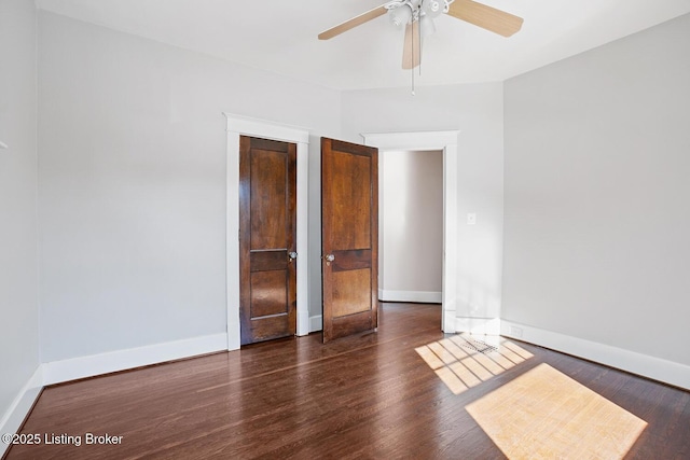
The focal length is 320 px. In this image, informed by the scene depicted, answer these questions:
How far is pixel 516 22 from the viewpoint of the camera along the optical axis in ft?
6.24

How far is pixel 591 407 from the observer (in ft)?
7.16

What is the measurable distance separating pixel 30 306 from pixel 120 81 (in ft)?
6.18

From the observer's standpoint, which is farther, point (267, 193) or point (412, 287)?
point (412, 287)

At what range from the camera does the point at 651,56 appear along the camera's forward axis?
2.62 m

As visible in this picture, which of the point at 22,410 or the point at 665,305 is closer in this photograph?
the point at 22,410

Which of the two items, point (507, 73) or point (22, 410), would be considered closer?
point (22, 410)

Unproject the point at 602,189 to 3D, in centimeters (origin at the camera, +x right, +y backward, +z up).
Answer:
(235, -291, 37)

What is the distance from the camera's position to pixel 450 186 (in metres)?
3.71

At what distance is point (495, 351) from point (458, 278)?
0.87m

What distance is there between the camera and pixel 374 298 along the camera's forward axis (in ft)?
12.6

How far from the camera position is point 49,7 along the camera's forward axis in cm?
240

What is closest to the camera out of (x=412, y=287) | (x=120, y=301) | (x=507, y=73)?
(x=120, y=301)

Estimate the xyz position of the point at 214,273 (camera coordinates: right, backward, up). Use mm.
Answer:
(-1292, -3141, -425)

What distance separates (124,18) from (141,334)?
2.62 m

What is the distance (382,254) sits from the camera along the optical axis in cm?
548

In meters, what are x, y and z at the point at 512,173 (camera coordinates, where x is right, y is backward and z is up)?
(1.87, -3.55, 0.63)

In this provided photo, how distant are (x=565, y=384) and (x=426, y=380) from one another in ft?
3.57

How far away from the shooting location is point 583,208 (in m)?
3.02

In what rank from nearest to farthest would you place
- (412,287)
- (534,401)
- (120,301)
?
(534,401) → (120,301) → (412,287)

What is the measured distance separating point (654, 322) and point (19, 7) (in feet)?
16.9

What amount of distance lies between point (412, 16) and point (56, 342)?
357cm

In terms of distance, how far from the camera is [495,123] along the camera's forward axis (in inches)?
143
